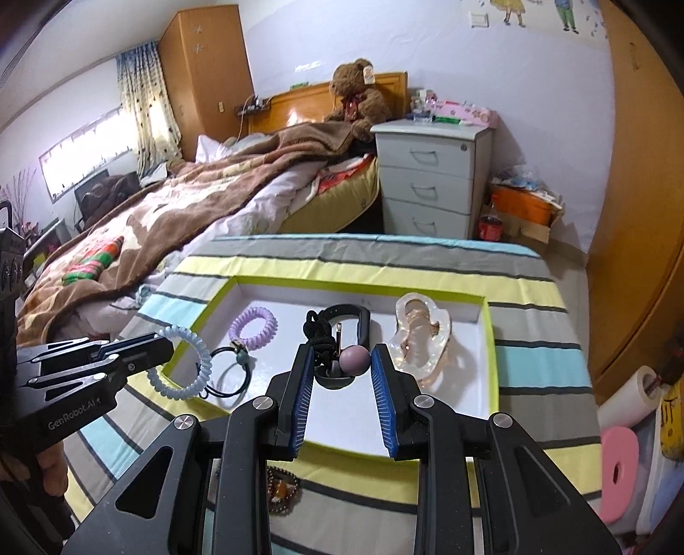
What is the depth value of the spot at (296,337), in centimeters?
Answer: I'd say 25.5 cm.
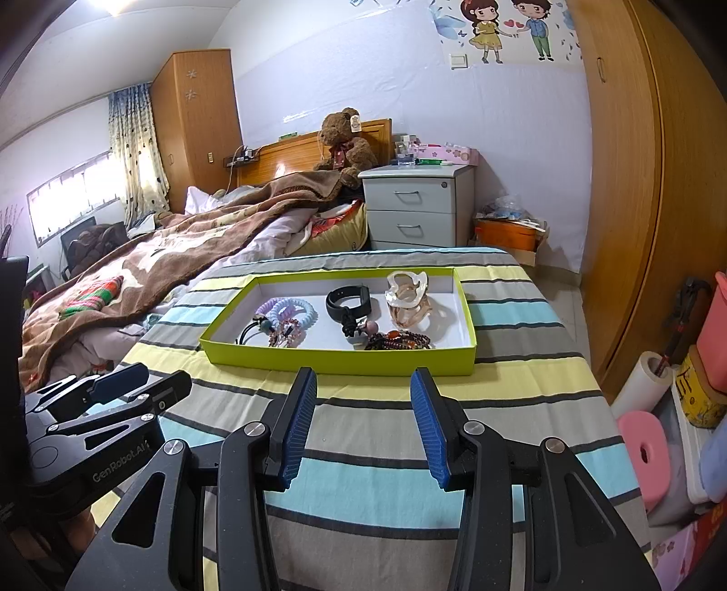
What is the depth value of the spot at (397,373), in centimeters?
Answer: I'd say 23.8 cm.
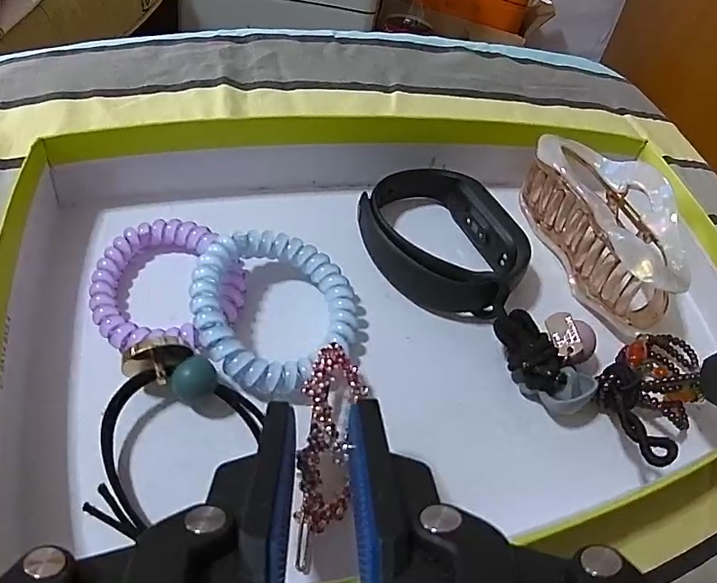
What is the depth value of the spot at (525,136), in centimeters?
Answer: I'd say 21.8 cm.
